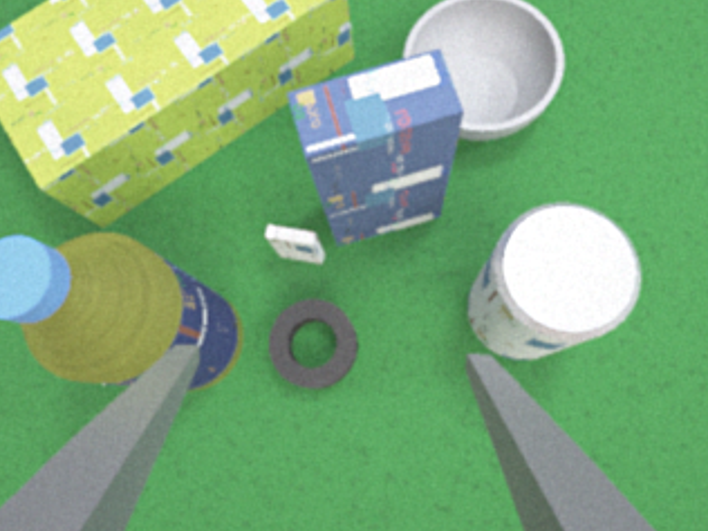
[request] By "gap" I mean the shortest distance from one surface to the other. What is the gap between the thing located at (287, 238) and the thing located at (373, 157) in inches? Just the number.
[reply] 0.4
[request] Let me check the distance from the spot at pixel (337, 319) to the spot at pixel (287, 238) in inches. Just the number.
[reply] 2.5
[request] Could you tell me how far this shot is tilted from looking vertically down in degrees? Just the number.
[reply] 14
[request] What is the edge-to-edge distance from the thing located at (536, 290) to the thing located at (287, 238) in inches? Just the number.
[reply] 4.0
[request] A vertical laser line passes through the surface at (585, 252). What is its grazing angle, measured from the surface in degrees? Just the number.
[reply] 90
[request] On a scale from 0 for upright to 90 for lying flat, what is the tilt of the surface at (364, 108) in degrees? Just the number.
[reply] 90
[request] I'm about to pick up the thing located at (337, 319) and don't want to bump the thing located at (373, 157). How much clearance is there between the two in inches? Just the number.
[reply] 1.6
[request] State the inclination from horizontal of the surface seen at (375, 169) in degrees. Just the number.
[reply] 90
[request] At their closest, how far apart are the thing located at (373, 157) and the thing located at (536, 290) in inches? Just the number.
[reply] 1.9
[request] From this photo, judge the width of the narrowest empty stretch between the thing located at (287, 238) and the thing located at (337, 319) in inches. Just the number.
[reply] 1.1
